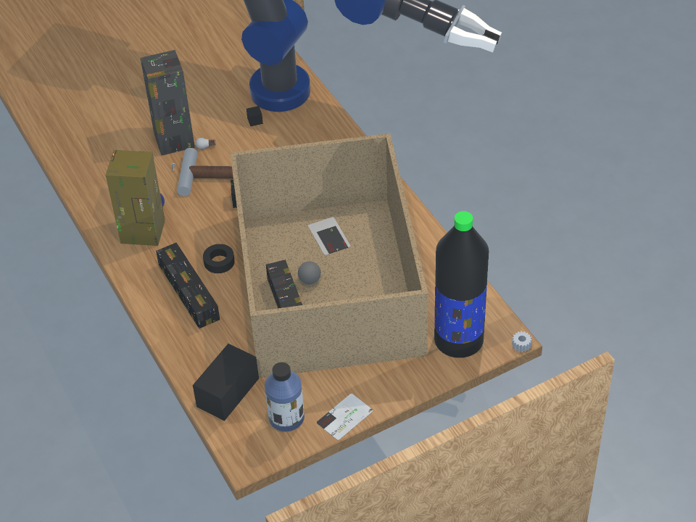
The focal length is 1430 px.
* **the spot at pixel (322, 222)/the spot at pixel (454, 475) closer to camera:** the spot at pixel (454, 475)
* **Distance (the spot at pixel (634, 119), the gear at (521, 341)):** 1.55 m
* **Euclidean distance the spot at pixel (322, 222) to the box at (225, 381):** 0.46 m
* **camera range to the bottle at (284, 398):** 2.36 m
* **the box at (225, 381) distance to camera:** 2.42 m
